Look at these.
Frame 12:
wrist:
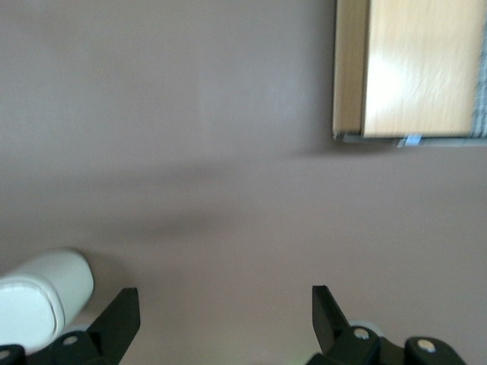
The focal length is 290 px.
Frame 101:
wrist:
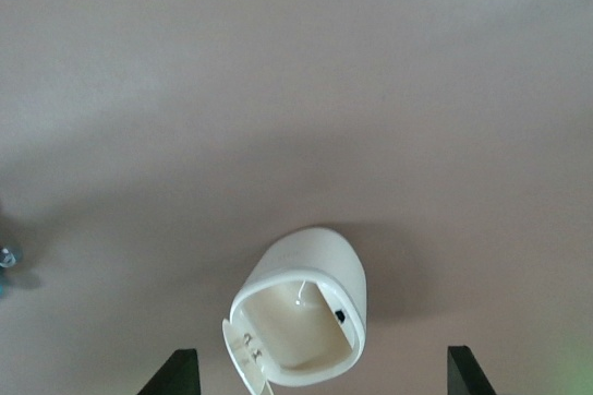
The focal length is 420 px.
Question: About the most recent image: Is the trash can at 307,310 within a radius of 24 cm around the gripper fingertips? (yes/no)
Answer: No.

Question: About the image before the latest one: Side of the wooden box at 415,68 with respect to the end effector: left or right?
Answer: Right.

